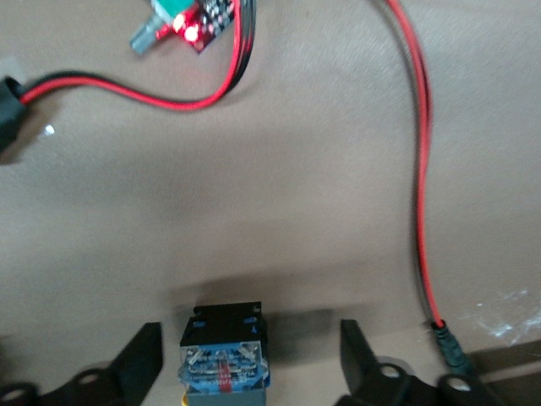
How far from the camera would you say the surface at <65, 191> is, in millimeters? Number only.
136

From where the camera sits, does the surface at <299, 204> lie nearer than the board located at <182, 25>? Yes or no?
no

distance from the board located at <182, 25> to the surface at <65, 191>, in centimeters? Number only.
8

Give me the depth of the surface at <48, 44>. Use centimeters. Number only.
12

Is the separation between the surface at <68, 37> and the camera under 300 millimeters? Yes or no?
yes

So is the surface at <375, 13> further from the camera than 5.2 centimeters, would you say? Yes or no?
yes

